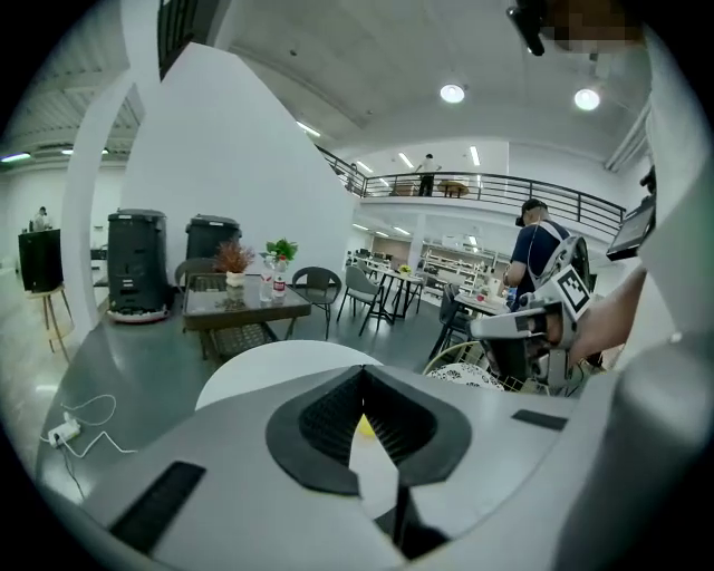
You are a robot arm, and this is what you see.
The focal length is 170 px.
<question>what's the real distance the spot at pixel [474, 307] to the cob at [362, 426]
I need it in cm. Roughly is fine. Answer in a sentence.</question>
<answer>The Euclidean distance from the spot at pixel [474, 307] to the cob at [362, 426] measures 158 centimeters.</answer>
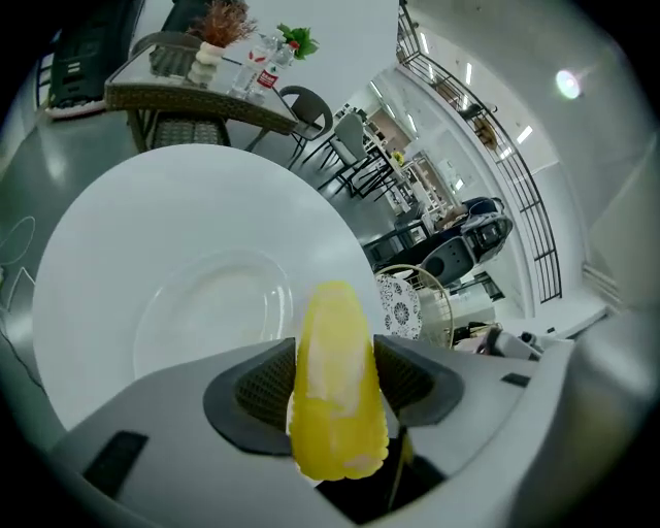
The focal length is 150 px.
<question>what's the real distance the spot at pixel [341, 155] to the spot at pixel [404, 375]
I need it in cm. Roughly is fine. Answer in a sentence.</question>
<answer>The Euclidean distance from the spot at pixel [341, 155] to the spot at pixel [404, 375] measures 181 centimeters.</answer>
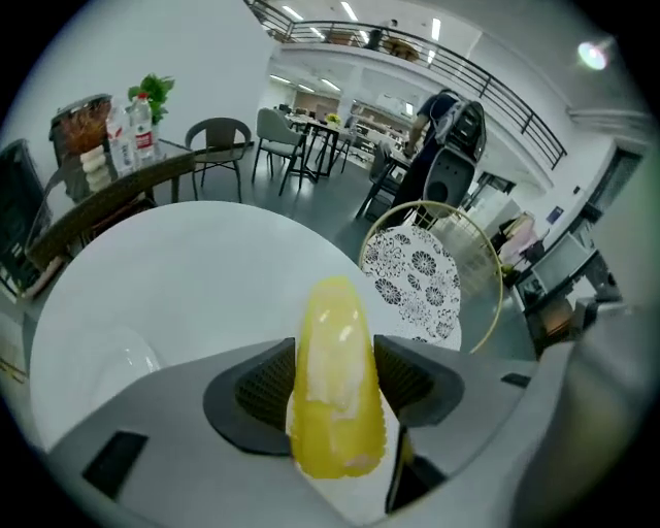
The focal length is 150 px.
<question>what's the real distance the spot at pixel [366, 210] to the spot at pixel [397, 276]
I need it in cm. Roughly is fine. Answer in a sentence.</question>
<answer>The Euclidean distance from the spot at pixel [366, 210] to the spot at pixel [397, 276] measures 149 centimeters.</answer>
